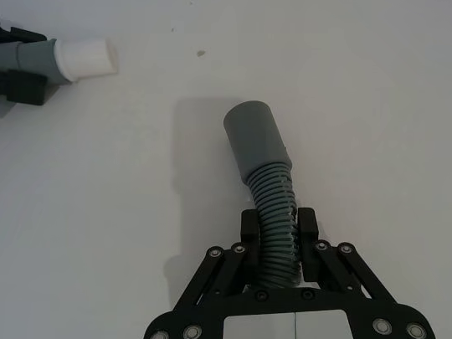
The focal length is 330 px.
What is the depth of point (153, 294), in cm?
15.3
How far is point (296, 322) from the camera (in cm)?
10.2
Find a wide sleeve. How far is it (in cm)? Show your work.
Pixel: (257, 140)
Edge pixels: (231, 147), (278, 131)
Apparent size = √((278 - 231)² + (147 - 131)²) = 50 px
Real size ≈ 2.6 cm
Distance from the camera = focal length × real size / apparent size = 330 × 2.6 / 50 = 17.2 cm
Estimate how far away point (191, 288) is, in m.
0.131
